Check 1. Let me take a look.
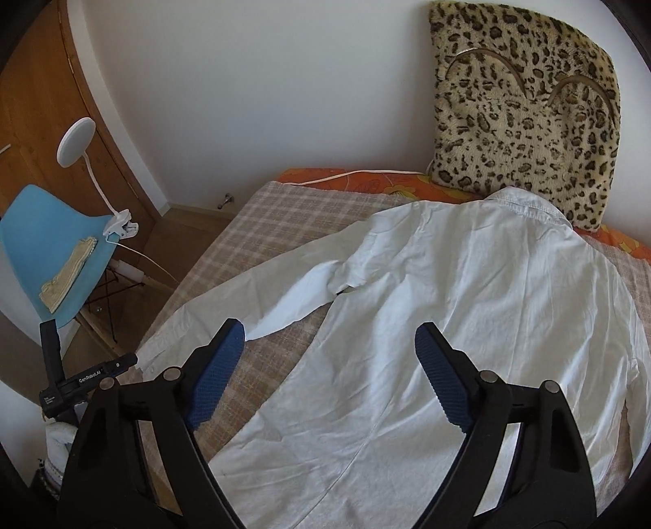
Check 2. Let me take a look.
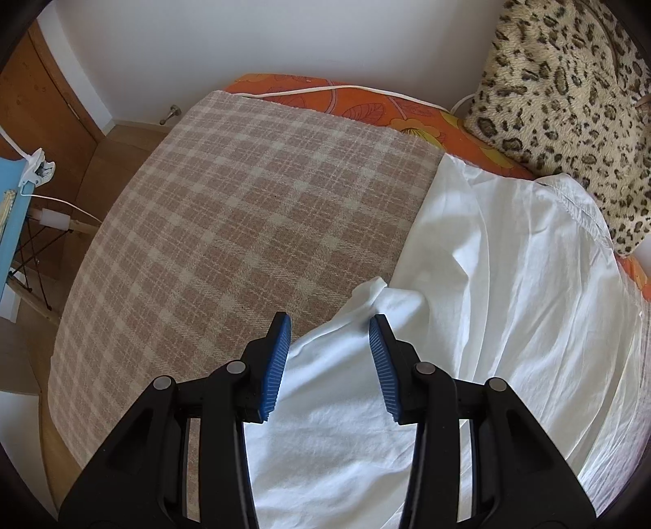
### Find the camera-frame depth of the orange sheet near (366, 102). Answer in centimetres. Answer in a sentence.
The orange sheet near (366, 102) has a depth from the camera of 26.6cm.

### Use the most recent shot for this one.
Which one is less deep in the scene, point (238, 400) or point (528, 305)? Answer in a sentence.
Of point (238, 400) and point (528, 305), the one in front from the camera's view is point (238, 400).

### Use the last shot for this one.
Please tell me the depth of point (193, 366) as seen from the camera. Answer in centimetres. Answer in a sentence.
Point (193, 366) sits 16.2cm from the camera.

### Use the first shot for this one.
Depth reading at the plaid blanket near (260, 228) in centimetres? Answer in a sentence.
The plaid blanket near (260, 228) has a depth from the camera of 44.8cm.

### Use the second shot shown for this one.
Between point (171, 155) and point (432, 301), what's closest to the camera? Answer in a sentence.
For point (171, 155) versus point (432, 301), closer to the camera is point (432, 301).

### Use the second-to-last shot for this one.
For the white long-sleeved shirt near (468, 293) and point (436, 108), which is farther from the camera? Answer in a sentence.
When the white long-sleeved shirt near (468, 293) and point (436, 108) are compared by camera distance, the farther is point (436, 108).

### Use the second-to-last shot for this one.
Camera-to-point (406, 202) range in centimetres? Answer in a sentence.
Point (406, 202) lies at roughly 39.9cm from the camera.

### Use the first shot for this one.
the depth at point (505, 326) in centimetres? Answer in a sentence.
The distance between the lens and point (505, 326) is 22.1cm.

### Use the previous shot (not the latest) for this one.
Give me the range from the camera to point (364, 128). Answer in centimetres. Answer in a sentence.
Point (364, 128) sits 50.0cm from the camera.

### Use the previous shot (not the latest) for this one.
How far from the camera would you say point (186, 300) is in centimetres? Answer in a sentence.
The distance between the lens and point (186, 300) is 37.7cm.

